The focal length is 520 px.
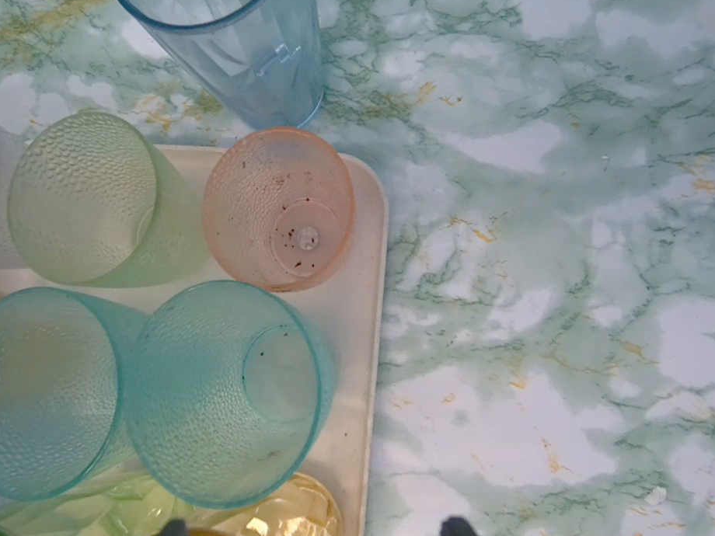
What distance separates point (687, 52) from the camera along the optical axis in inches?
12.47

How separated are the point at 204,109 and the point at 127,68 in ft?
0.220

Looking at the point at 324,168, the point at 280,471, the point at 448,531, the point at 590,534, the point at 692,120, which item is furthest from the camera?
the point at 692,120

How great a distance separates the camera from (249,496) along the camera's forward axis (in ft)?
0.630

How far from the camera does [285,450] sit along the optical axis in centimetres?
19.3

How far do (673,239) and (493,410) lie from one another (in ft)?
0.433

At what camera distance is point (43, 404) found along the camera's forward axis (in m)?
0.203

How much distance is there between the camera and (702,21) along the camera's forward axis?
31.8 cm

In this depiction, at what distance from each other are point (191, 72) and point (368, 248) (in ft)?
0.443

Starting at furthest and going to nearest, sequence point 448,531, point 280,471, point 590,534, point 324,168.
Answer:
1. point 590,534
2. point 324,168
3. point 280,471
4. point 448,531

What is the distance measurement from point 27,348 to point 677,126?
0.350 m

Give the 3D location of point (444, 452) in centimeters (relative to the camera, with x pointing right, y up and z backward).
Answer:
(4.7, -9.5, -30.0)

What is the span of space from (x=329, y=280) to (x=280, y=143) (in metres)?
0.094

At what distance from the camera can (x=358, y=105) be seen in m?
0.330

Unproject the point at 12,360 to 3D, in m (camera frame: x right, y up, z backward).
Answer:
(-0.143, -0.036, -0.206)

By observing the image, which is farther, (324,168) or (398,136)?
(398,136)

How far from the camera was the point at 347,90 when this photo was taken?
0.332 meters

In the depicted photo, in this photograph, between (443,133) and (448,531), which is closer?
(448,531)

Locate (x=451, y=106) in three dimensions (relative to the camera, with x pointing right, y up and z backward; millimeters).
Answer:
(57, 93, -325)

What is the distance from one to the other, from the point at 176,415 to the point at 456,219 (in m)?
0.192

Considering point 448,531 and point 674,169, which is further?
point 674,169

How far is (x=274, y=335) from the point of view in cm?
19.8

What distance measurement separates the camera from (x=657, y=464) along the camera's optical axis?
29.1 cm
